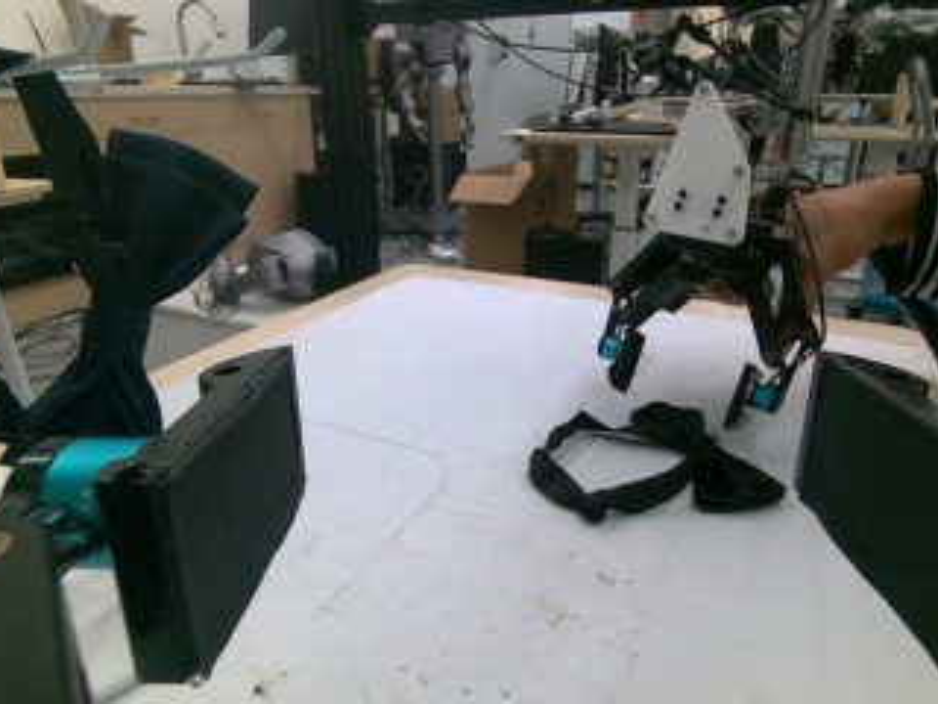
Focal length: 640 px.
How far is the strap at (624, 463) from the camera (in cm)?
34.9
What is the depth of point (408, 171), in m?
3.847
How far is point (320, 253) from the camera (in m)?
2.533
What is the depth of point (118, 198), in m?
0.182
